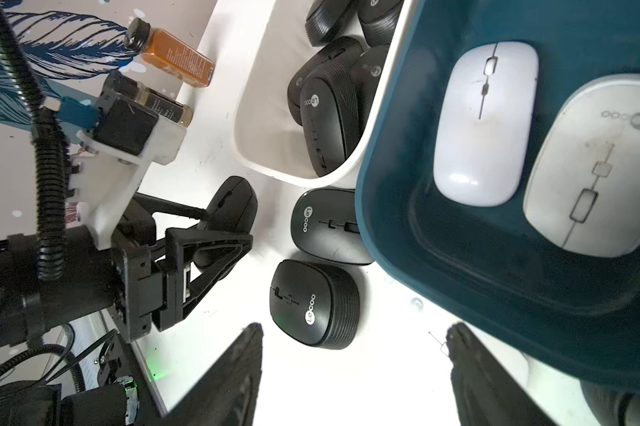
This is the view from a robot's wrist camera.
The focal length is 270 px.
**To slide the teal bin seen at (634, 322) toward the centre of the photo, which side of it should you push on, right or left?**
right

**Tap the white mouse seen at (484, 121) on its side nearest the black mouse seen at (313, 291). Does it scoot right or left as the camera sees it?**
right

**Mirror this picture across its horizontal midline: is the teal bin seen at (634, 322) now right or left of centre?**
right

